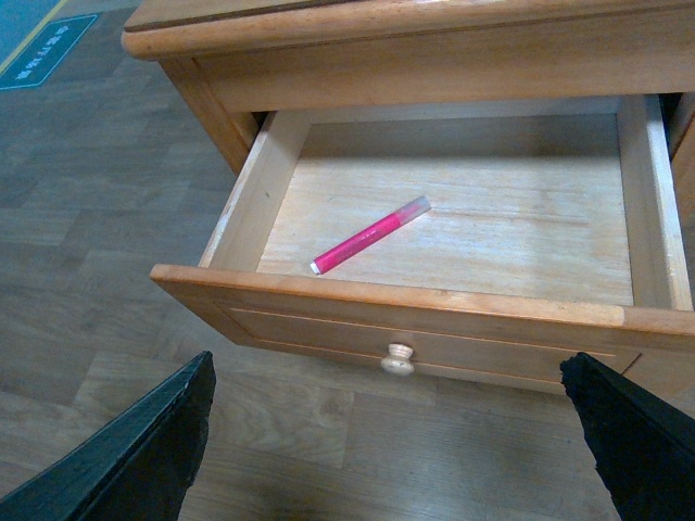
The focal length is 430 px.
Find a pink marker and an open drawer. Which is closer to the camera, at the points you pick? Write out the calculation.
Pink marker: pixel (369, 234), depth: about 40.7 cm
Open drawer: pixel (327, 315), depth: about 30.2 cm
Depths: 30.2 < 40.7
Answer: open drawer
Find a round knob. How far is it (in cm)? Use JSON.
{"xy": [399, 356], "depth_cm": 31.3}
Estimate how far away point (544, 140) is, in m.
0.415
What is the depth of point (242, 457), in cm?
65.2
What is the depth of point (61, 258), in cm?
98.0
